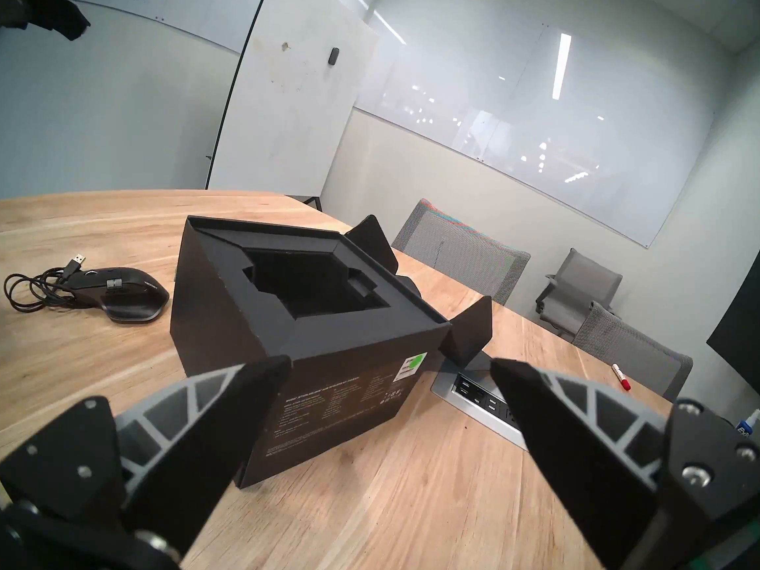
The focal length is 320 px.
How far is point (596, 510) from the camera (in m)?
0.058
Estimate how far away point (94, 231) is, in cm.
46.3
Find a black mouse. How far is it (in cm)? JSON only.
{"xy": [130, 297], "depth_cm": 34.7}
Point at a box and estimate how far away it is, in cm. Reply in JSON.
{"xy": [364, 378], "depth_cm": 28.1}
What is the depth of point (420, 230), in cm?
116.8
